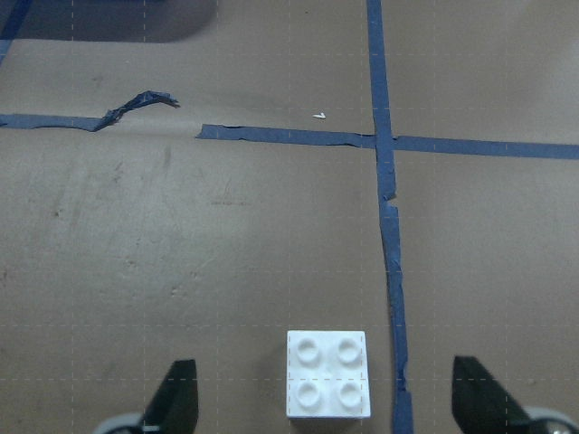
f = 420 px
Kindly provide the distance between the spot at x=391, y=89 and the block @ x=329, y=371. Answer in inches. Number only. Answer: 6.8
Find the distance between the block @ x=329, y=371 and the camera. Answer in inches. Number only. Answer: 6.4
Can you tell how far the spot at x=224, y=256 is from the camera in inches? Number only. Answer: 8.1
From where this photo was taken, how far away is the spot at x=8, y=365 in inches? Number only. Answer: 7.1
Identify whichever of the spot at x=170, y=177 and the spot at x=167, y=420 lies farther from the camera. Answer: spot at x=170, y=177
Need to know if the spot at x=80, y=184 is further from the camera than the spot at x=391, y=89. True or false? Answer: False
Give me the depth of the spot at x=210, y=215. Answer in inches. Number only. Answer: 8.5
